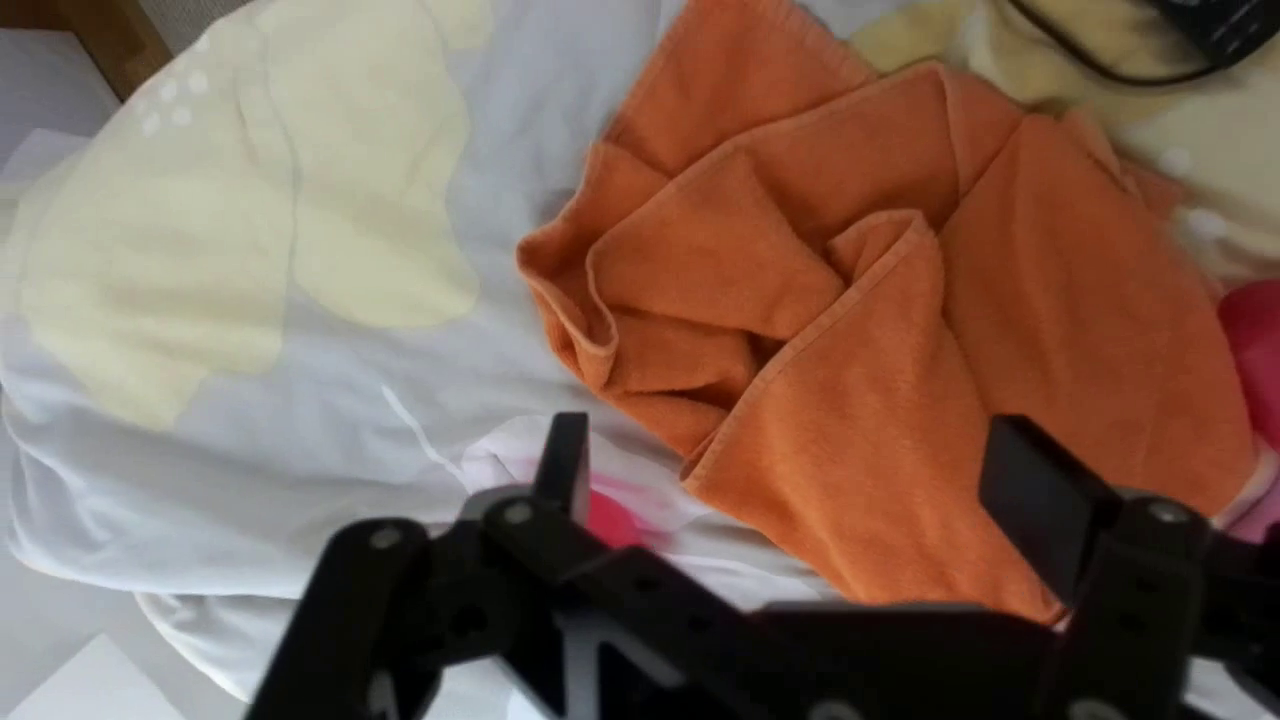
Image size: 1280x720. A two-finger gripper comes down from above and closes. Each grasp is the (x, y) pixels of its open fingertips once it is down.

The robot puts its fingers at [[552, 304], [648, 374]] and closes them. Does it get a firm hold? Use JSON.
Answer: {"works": false, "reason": "slips"}

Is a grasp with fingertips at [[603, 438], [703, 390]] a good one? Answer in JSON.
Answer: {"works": false, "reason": "misses"}

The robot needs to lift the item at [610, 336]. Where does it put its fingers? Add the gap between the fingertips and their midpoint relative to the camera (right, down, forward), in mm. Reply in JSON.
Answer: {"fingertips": [[551, 316], [601, 274]], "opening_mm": 37, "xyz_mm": [-38, -37, 401]}

